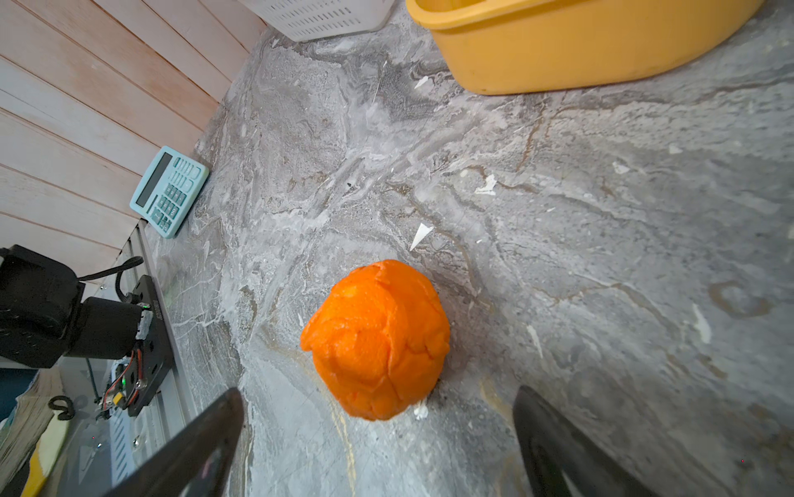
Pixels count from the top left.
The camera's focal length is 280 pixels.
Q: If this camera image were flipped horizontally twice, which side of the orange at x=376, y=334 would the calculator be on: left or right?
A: Left.
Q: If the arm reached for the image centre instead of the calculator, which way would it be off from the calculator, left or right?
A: Right.
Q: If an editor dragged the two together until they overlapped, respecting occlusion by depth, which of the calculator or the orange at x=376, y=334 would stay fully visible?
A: The orange.
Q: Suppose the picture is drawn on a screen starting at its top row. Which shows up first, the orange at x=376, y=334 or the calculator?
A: The calculator.
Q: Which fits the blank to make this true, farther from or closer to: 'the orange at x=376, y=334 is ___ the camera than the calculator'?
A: Closer to.
